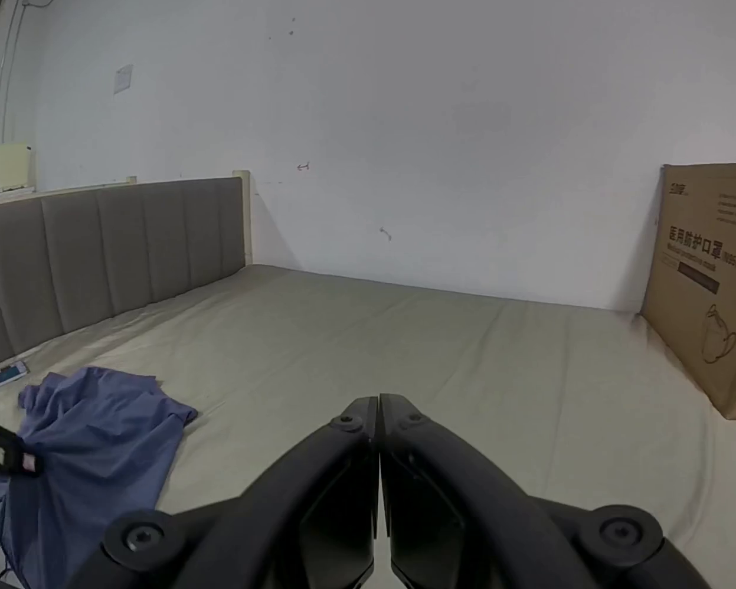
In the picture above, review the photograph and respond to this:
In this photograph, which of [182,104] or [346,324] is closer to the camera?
[346,324]

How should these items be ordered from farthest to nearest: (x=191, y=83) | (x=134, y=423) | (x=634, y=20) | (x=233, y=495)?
(x=191, y=83) → (x=634, y=20) → (x=134, y=423) → (x=233, y=495)

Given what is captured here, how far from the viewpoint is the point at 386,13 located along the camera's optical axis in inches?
34.33

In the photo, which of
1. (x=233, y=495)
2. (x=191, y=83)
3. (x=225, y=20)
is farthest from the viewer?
(x=191, y=83)

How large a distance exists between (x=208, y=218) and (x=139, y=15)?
1.633 meters

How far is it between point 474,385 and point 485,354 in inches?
4.92

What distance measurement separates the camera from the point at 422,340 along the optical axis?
0.776 metres

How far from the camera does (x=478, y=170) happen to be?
3.151 feet

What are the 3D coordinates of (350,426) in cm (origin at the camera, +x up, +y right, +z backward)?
(-3.7, -0.5, -8.9)

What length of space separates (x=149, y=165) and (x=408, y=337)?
1670 millimetres

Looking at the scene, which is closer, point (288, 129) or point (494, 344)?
point (494, 344)

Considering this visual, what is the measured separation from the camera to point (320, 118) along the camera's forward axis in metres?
1.090

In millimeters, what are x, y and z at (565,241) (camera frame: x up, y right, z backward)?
(156, 626, -933)

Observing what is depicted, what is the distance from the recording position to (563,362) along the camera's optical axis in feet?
2.164

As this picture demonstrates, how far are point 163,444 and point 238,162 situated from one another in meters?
1.182

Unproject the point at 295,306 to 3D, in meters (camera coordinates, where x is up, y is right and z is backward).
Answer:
(-0.035, -0.210, -0.959)

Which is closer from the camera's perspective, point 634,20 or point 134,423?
point 134,423

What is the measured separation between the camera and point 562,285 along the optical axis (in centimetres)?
98.0

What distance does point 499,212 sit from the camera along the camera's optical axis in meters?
0.983

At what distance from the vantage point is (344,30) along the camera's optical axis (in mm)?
945

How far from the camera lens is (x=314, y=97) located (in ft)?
3.514

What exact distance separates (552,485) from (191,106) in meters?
1.823

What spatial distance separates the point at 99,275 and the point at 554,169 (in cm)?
136.0
